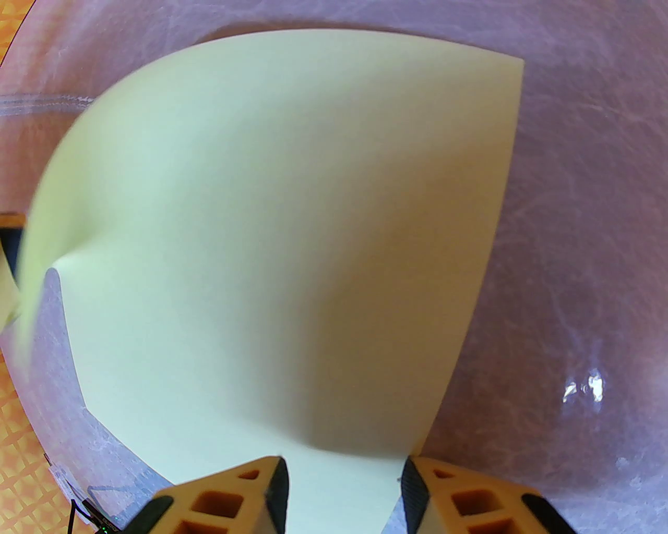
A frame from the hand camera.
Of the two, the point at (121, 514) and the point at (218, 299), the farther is the point at (121, 514).
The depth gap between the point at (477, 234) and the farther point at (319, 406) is 1.0 inches.
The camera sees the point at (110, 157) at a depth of 4.1 inches.
